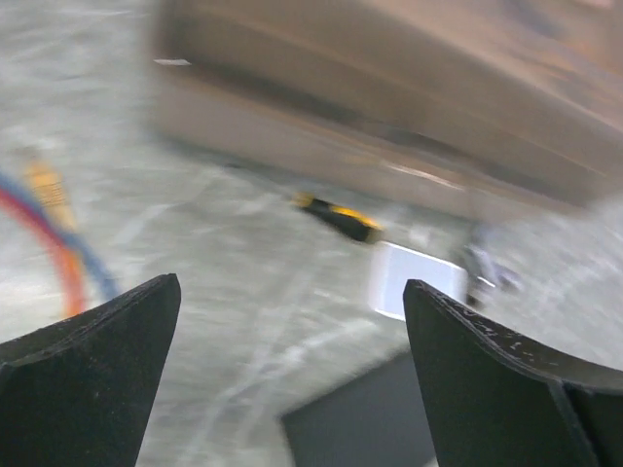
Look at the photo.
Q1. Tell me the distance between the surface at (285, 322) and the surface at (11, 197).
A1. It comes to 22.7 cm.

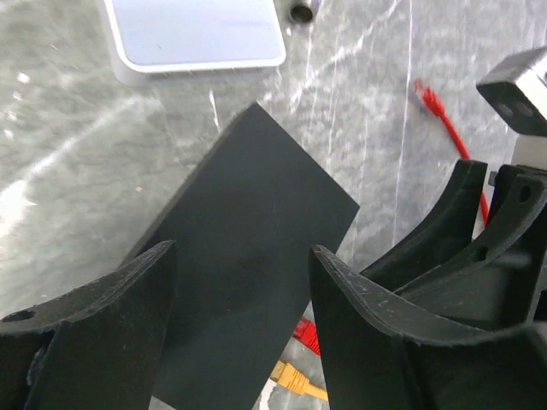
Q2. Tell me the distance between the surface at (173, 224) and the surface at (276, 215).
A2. It comes to 6.1 cm.

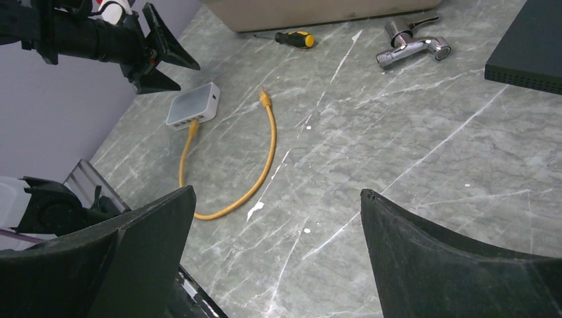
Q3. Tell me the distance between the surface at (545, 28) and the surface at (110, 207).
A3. It comes to 67.7 cm.

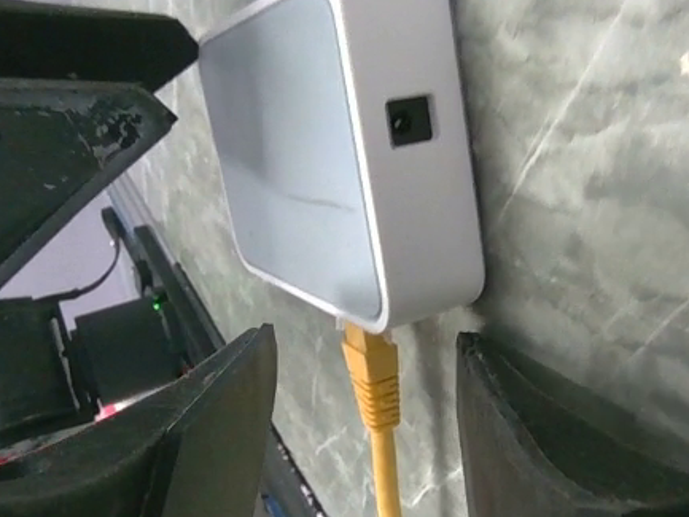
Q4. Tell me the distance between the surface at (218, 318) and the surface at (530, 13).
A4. It comes to 31.0 cm.

